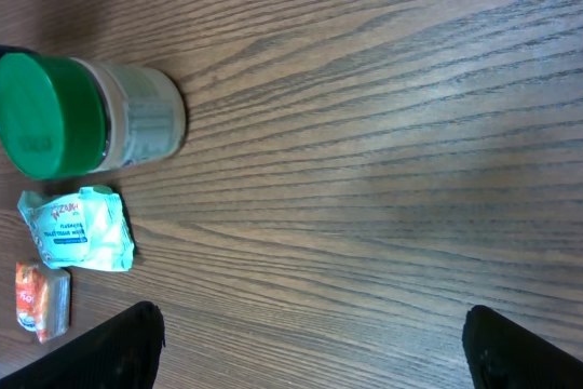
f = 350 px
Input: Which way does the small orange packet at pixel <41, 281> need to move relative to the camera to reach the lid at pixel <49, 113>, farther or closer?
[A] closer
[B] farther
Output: [A]
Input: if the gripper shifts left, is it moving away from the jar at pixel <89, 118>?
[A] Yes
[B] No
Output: [B]
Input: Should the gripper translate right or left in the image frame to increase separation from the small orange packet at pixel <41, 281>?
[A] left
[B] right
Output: [B]
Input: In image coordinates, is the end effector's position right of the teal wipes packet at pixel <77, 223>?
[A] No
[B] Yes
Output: [B]
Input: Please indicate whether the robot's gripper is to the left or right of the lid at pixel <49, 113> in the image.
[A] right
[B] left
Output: [A]
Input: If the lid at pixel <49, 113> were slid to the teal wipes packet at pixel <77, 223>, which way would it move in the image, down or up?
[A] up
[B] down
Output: [B]
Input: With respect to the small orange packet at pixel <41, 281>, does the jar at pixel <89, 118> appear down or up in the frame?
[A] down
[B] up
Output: [B]
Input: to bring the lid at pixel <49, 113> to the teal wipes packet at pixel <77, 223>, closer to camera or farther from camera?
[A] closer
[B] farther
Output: [B]
